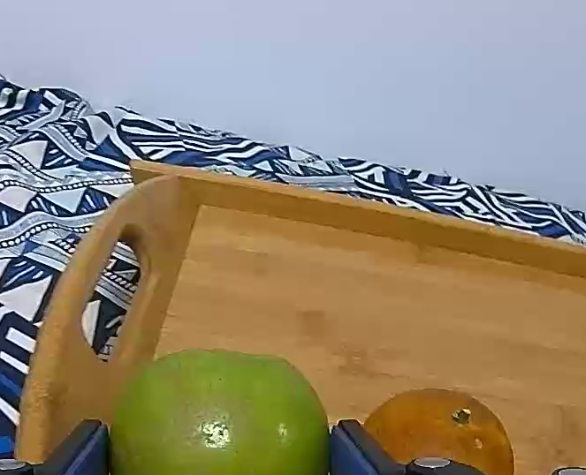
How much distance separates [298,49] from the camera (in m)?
0.546

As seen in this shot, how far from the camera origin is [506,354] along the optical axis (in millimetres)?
301

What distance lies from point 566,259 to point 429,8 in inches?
10.07

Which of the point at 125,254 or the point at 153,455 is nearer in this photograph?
the point at 153,455

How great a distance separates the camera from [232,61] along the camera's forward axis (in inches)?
21.68

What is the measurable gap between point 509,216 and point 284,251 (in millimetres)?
241

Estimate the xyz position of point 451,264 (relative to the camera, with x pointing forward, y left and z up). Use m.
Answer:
(0.367, -0.090, -0.015)

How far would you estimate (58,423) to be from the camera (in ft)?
0.614

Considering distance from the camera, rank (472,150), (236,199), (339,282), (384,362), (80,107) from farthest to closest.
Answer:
1. (472,150)
2. (80,107)
3. (236,199)
4. (339,282)
5. (384,362)

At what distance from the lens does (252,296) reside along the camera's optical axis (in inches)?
11.95

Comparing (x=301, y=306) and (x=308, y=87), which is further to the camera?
(x=308, y=87)

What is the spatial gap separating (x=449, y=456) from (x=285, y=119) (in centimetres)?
43.3

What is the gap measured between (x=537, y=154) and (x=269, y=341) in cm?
41.1

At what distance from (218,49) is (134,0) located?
0.275ft

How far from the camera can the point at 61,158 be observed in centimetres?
43.3

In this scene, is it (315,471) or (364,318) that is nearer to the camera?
(315,471)

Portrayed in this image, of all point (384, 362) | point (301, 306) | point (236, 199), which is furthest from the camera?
point (236, 199)

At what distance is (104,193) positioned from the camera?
39.1 centimetres

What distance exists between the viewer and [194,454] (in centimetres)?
12.9

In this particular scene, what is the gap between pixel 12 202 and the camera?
0.356 metres

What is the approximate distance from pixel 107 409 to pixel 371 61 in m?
0.417

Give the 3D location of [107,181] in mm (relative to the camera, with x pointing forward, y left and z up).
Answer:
(410, 118, 37)

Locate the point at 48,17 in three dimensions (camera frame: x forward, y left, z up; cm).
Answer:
(53.0, 21.1, 19.7)
